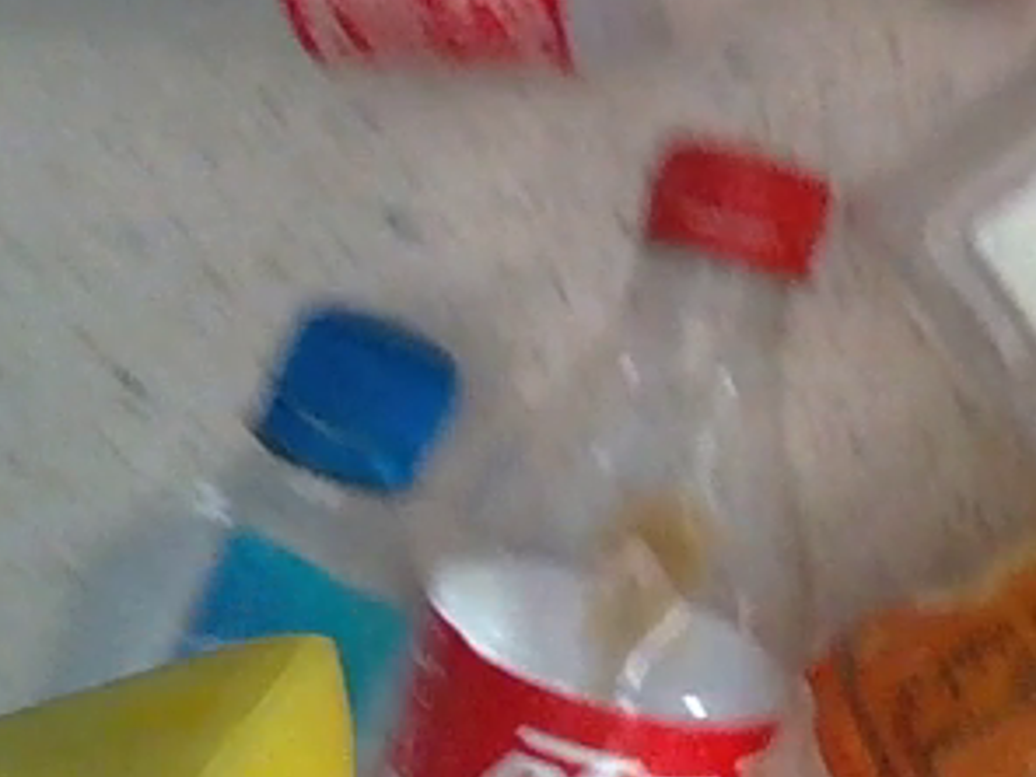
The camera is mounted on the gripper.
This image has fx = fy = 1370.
To end up at the blue cap seen at (362, 400), should the Coke-labelled bottle seen at (610, 638) be nudged left or right? left
In the image, is the Coke-labelled bottle seen at (610, 638) up or down from the blue cap seen at (362, 400)? down
Is the blue cap seen at (362, 400) narrower than a width of 4.4cm? Return a boolean. true
